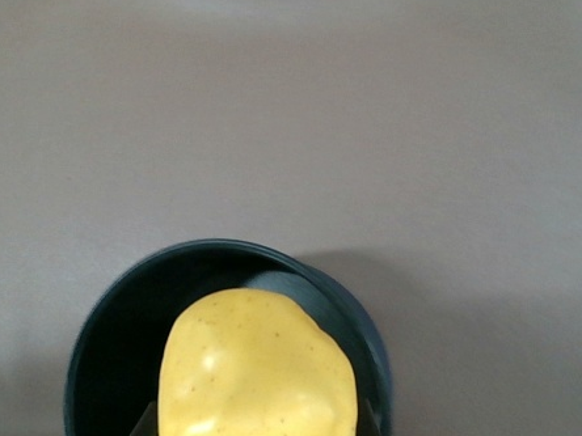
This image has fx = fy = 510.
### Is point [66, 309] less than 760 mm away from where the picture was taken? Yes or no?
Yes

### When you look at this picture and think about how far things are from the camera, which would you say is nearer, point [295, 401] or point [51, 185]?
Point [295, 401]

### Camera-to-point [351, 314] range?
241 mm

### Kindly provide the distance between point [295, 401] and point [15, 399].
330 mm

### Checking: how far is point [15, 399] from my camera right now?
371 mm

